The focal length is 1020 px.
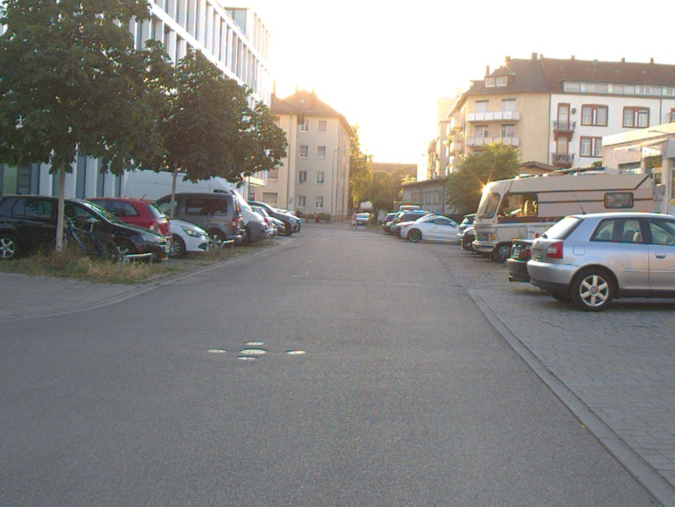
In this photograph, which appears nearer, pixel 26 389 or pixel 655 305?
pixel 26 389

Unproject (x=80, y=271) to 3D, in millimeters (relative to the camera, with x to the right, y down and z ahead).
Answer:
(-4948, 320, 19621)

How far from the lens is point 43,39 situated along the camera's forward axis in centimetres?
1908

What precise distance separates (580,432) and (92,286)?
12.5 m

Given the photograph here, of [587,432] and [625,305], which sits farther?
[625,305]

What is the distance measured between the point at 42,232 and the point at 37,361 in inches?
532

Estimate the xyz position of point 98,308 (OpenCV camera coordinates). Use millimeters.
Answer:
(-3464, 762, 14820)

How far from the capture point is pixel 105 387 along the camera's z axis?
8391 mm

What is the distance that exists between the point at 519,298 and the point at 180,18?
44154mm

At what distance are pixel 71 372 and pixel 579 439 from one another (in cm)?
452

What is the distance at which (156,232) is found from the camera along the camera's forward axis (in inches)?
908

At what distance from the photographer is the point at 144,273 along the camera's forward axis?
20.1 meters

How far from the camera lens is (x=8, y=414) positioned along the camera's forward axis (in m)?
7.29

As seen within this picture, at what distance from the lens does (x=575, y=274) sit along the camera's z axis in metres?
15.4

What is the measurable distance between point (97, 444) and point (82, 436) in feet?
0.71

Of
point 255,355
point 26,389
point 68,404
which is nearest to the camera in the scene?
point 68,404

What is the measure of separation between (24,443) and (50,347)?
4.39 m

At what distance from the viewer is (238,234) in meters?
33.3

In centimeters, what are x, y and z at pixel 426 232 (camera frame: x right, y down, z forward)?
(455, -100, 5172)

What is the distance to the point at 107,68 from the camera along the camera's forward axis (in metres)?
20.9

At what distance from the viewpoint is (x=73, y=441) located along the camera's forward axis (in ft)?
21.4

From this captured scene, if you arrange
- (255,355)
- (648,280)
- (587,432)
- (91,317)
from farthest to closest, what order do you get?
1. (648,280)
2. (91,317)
3. (255,355)
4. (587,432)

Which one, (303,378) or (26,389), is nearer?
(26,389)
